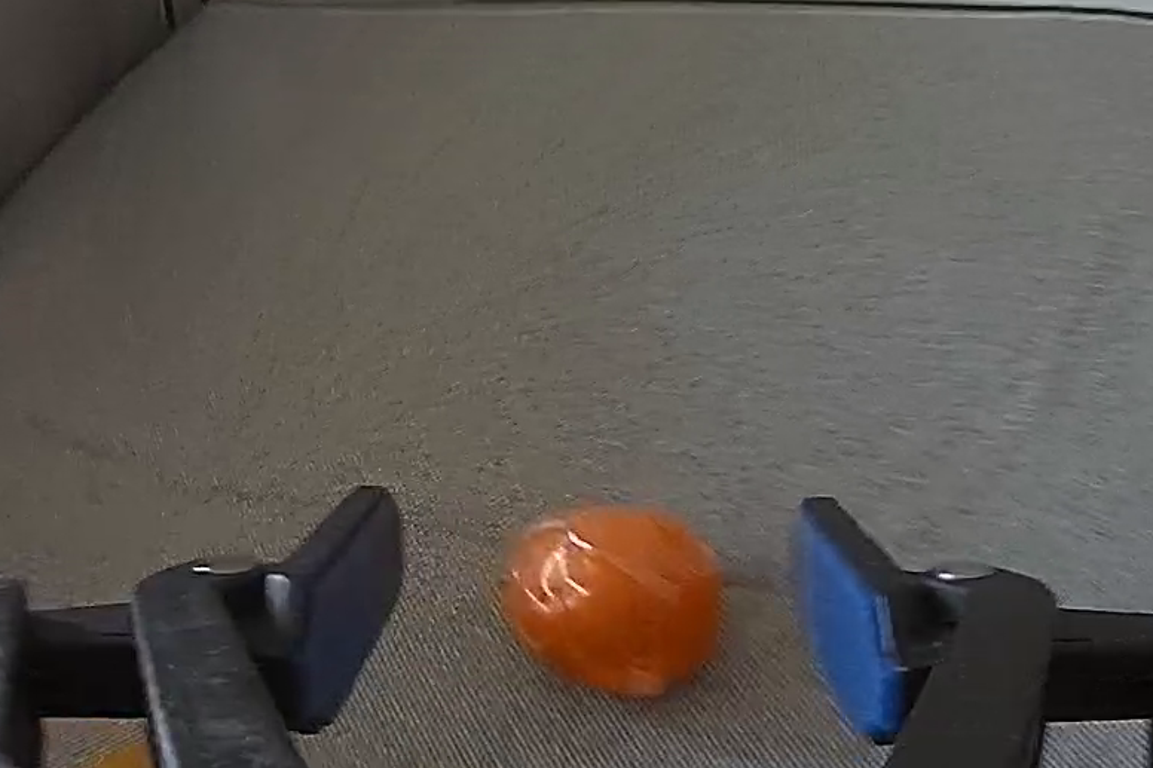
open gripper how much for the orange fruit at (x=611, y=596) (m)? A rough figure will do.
Around 0.04 m across.
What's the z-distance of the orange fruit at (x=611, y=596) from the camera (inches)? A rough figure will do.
Around 7 in.
